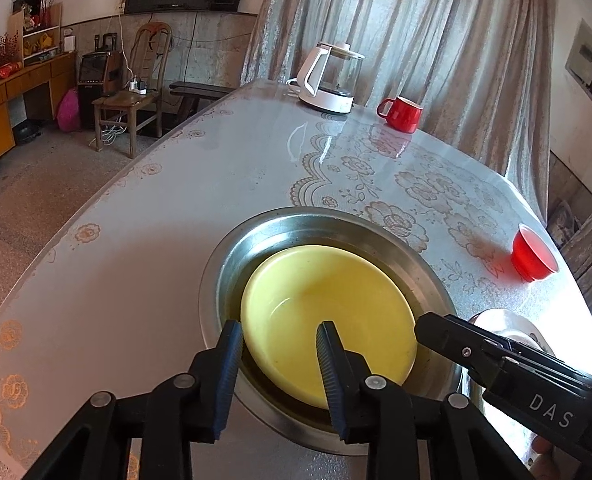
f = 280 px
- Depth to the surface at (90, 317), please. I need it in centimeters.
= 15.8
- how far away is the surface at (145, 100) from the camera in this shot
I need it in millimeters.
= 1609
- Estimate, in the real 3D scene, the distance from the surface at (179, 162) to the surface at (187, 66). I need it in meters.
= 1.987
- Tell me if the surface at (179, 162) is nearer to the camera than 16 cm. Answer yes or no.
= no
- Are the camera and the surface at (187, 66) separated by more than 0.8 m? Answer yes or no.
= yes
